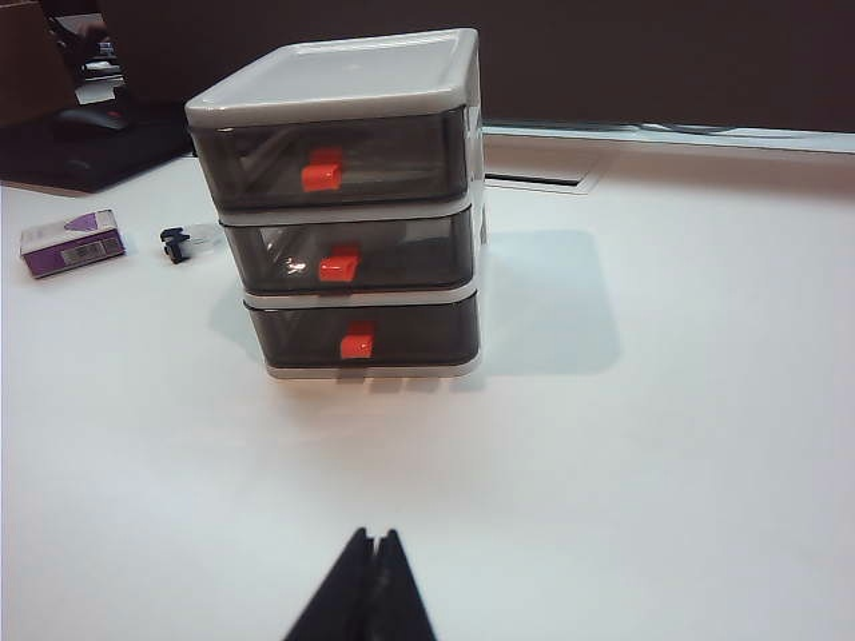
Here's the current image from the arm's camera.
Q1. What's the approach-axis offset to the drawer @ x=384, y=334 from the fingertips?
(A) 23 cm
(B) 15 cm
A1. A

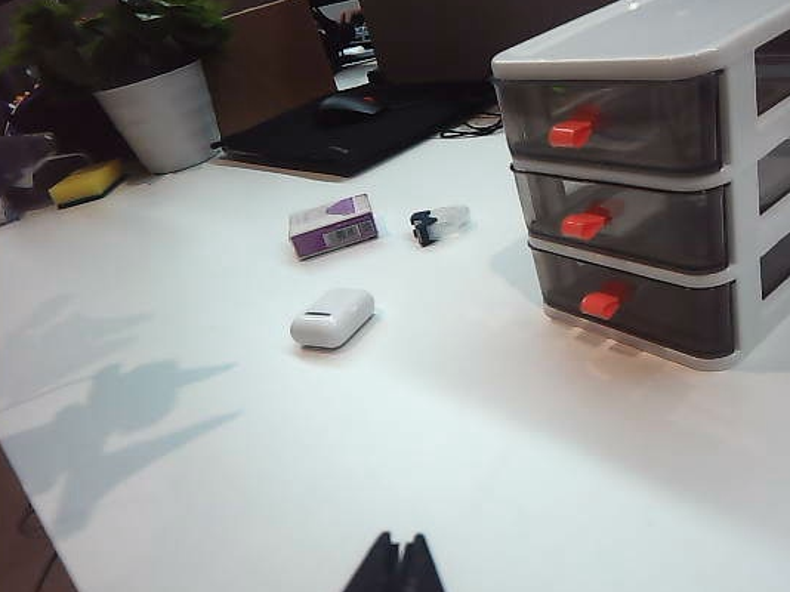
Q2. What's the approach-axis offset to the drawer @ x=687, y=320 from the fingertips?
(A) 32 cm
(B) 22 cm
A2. B

